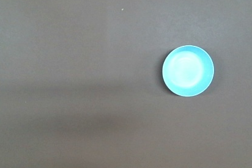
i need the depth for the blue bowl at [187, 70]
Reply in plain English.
From the lens, the blue bowl at [187, 70] is about 58.7 cm away.

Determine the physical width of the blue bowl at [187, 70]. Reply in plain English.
The width across the blue bowl at [187, 70] works out to 12.5 cm.

